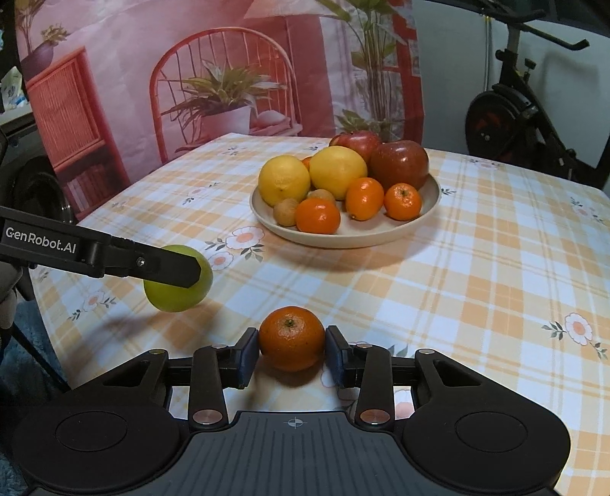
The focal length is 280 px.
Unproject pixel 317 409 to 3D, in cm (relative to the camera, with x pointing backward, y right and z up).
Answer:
(-14.1, 1.3, -7.7)

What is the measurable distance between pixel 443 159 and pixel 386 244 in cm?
24.7

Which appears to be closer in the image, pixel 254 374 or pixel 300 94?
pixel 254 374

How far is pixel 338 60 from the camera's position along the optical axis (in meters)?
0.695

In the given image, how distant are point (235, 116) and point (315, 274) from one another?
666 millimetres

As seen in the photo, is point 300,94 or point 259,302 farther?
point 300,94

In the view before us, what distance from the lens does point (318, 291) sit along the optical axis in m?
0.210

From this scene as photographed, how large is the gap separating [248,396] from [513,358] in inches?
6.56

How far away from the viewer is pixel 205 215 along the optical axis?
336 mm

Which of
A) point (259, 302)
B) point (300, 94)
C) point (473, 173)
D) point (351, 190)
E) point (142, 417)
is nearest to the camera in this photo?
point (142, 417)

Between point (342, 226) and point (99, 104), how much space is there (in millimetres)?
725

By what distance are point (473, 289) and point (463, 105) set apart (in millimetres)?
1520

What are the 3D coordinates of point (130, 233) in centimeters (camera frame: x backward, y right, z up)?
(-34.4, -22.2, 4.7)

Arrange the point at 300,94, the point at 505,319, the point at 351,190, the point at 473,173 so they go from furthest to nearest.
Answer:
the point at 300,94
the point at 473,173
the point at 351,190
the point at 505,319

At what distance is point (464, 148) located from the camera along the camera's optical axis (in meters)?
1.279

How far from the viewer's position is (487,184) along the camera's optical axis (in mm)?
297

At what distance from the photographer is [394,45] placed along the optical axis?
697 millimetres

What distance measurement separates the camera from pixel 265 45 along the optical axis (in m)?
0.606

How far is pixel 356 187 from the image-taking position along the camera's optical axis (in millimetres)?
251

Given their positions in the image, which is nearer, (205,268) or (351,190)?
(205,268)

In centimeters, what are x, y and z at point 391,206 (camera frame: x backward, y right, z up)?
(-24.6, 9.0, 5.6)

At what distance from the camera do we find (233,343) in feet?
0.614

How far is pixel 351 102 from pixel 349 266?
79.3cm
